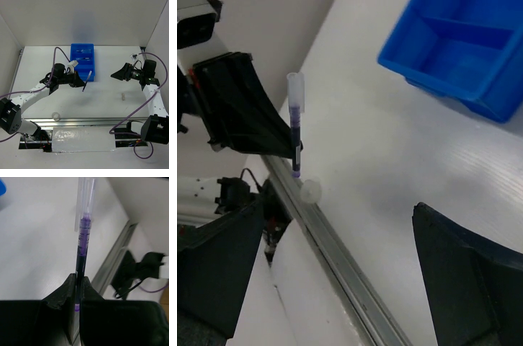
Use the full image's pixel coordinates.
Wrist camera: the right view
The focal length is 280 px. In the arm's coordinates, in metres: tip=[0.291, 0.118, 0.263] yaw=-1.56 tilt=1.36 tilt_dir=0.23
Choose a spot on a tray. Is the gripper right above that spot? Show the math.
Tray: at (472, 50)
Going straight down, the gripper lands at: (508, 250)
Offset right in the image ≈ 0.009 m, ignoring height (the point only appears left of the landing spot because of the viewpoint)
Offset up in the image ≈ 0.279 m
Image right, in the arm's axes = (cos(yaw), sin(yaw)) = (cos(-1.56), sin(-1.56)) = (0.011, -1.000)
Image up, in the arm's axes = (-sin(yaw), cos(yaw)) = (1.000, 0.011)
Move = offset right * image right + offset up * image up = 0.009 * (0.011, -1.000) + 0.279 * (1.000, 0.011) = (0.279, -0.006) m
Goal = tip + move = (0.291, 0.118) + (0.279, -0.006) = (0.570, 0.112) m
Length of the move = sqrt(0.279^2 + (-0.006)^2) = 0.279 m
Lined up (within 0.02 m)? 0.279 >= 0.02, so no
